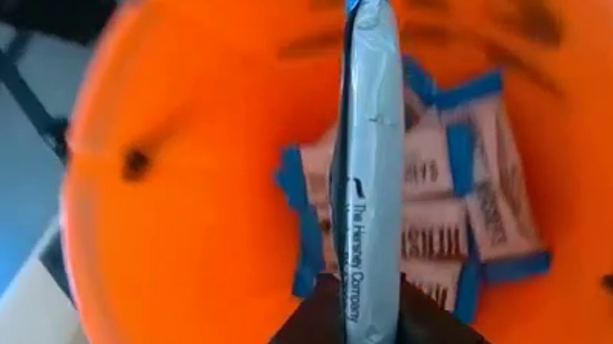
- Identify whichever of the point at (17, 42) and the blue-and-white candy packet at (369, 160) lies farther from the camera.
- the point at (17, 42)
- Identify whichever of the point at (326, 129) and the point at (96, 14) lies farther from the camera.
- the point at (96, 14)
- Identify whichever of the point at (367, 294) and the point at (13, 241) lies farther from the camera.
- the point at (13, 241)
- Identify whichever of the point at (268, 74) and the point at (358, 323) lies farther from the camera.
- the point at (268, 74)
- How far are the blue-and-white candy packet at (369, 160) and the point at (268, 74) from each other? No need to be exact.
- approx. 154 millimeters
